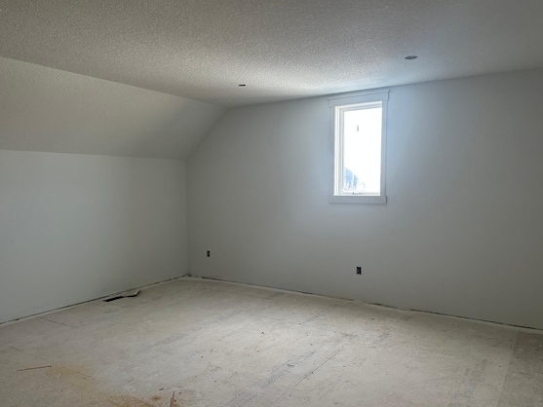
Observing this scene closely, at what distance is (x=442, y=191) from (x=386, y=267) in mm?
989

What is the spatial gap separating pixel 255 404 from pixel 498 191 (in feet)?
9.56

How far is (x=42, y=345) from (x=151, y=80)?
250 centimetres

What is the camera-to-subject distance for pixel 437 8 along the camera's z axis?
234cm

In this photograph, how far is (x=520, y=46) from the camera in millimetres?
3065

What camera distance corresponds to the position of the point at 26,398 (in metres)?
2.64

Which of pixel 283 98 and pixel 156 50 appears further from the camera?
pixel 283 98

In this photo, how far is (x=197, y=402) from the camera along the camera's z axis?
259 cm

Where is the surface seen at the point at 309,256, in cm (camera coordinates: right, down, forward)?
(46, 64, 508)

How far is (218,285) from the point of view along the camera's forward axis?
18.2 ft

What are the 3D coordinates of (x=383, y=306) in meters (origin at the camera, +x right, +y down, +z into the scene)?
(1.21, 1.11, 4.54)

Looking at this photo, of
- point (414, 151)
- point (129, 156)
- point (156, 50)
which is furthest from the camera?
point (129, 156)

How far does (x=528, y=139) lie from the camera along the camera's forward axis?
12.4ft

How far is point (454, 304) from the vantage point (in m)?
4.17

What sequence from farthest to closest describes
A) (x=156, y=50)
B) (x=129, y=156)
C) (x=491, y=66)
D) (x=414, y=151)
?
(x=129, y=156) > (x=414, y=151) > (x=491, y=66) > (x=156, y=50)

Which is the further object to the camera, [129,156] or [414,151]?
[129,156]

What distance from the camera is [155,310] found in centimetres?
448

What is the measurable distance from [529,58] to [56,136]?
172 inches

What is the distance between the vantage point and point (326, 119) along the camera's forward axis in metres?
4.87

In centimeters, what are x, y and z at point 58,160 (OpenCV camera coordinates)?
(-228, -46, 457)

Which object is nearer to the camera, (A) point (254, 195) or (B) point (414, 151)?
(B) point (414, 151)

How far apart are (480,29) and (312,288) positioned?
329 centimetres

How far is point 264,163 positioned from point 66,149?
89.2 inches
